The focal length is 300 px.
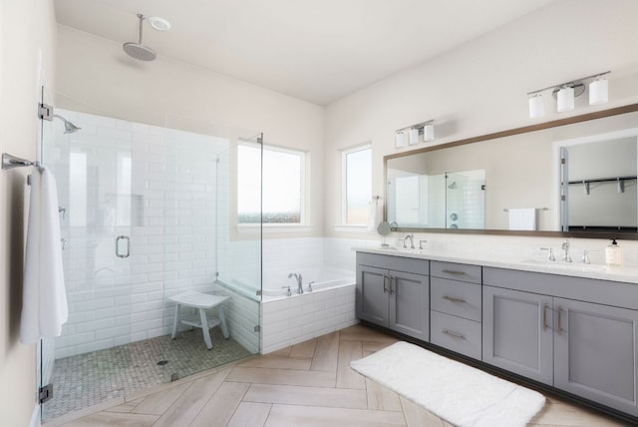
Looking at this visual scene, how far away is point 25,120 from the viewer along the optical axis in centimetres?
143

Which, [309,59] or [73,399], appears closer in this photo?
[73,399]

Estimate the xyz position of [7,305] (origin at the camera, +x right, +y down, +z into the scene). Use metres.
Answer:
(-1.27, 0.38, 1.21)

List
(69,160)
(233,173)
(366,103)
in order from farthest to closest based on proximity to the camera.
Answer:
1. (366,103)
2. (233,173)
3. (69,160)

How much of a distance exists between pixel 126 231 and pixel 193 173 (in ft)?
2.65

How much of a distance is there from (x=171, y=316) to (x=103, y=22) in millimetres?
2685

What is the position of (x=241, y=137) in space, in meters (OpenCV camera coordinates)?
(-0.79, -0.78, 3.02)

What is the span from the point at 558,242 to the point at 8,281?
327 centimetres

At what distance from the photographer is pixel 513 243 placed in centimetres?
248

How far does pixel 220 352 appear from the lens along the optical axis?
254 centimetres

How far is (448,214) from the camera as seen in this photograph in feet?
9.68

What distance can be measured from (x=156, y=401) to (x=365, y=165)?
3.18 m

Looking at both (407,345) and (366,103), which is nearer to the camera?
(407,345)

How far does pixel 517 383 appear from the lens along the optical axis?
6.84 feet

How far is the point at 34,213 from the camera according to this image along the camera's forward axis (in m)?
1.27

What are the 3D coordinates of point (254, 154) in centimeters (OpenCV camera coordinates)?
(-62, -57, 286)

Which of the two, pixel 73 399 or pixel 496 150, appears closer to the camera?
pixel 73 399

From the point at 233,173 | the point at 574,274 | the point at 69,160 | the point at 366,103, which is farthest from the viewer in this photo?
the point at 366,103

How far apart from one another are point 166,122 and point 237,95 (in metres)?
0.93

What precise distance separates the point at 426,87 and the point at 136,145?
2.98 m

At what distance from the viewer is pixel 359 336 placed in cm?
293

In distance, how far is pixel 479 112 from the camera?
2.72m

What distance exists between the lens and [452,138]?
292 cm
